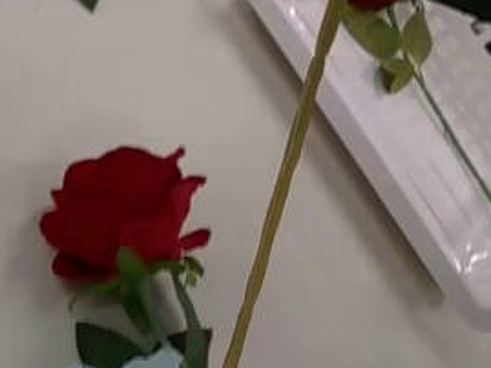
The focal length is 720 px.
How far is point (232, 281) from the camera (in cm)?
45.2
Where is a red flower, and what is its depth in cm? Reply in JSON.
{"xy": [148, 204], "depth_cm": 35.7}
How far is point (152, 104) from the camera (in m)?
0.480
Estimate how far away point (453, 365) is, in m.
0.554
